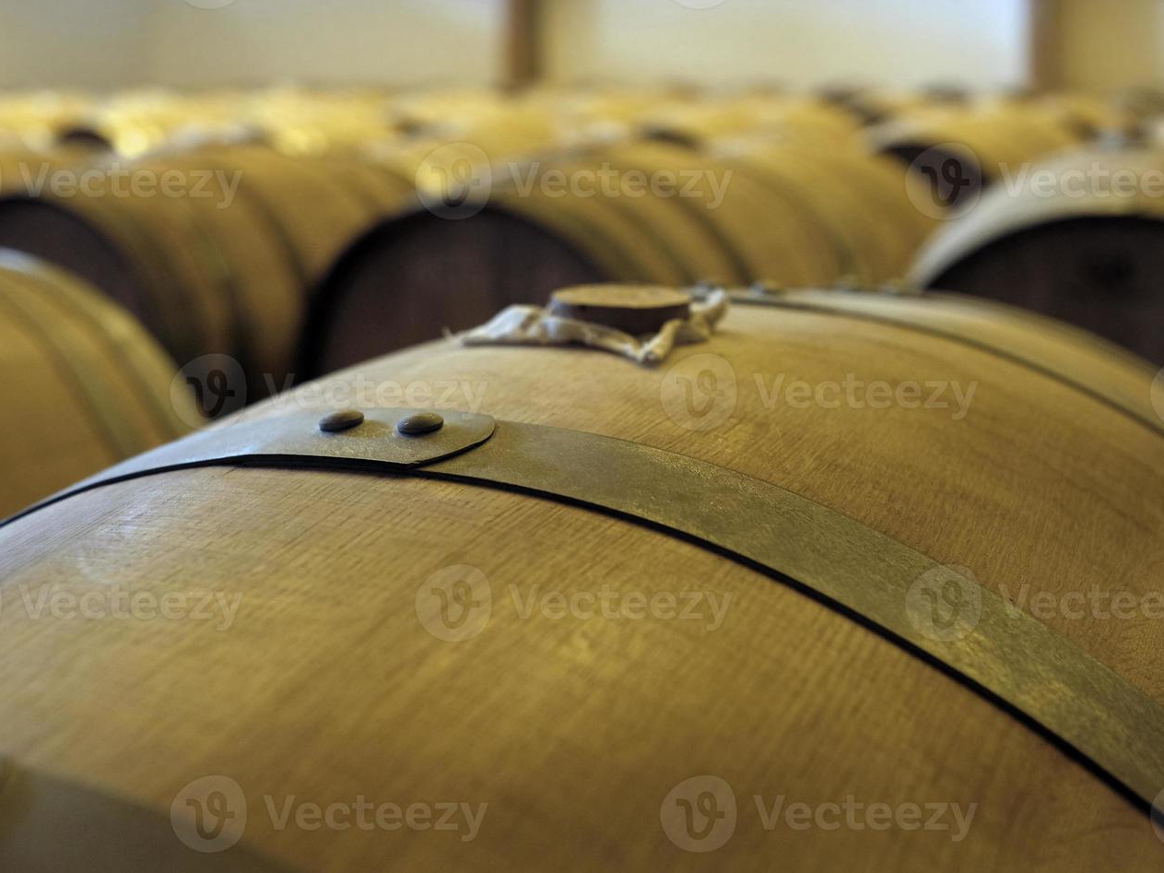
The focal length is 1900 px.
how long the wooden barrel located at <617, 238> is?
2.8 feet
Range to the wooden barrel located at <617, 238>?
8.3 feet
